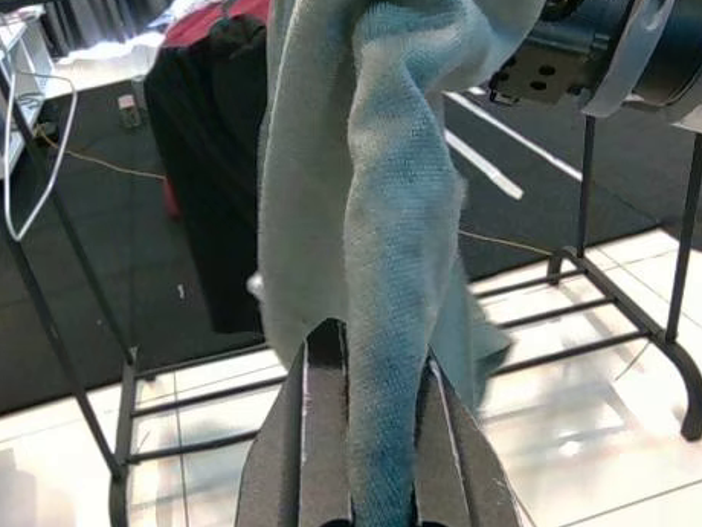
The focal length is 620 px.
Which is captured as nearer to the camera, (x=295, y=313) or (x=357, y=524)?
(x=357, y=524)

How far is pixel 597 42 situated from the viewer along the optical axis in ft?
0.774

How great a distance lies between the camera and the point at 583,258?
1.300m

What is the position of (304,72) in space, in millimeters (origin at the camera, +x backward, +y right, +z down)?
(-105, -8, -33)

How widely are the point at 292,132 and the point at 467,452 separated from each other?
0.218ft

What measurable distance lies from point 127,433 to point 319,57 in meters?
0.984

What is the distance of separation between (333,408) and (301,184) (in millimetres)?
56

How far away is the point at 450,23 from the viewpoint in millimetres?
105

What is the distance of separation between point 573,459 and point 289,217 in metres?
1.061

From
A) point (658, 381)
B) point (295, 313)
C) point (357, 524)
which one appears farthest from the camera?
point (658, 381)

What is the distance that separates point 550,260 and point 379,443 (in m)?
1.422

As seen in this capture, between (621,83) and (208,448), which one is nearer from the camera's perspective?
(621,83)

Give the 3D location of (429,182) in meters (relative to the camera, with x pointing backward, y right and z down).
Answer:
(-0.083, 0.010, -0.011)

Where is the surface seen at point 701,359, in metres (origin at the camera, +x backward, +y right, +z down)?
(-1.217, 0.660, 0.182)

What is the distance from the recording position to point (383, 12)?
0.344 ft

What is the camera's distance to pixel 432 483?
0.228ft

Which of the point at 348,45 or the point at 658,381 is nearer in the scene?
the point at 348,45

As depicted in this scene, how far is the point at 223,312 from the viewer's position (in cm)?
99.7

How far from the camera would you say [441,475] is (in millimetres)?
70

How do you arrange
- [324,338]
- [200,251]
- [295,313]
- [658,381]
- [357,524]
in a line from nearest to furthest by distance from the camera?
[357,524] → [324,338] → [295,313] → [200,251] → [658,381]

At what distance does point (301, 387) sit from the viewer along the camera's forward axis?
83 millimetres

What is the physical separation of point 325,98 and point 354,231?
0.113ft

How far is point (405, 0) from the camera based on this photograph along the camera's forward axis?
0.346 feet
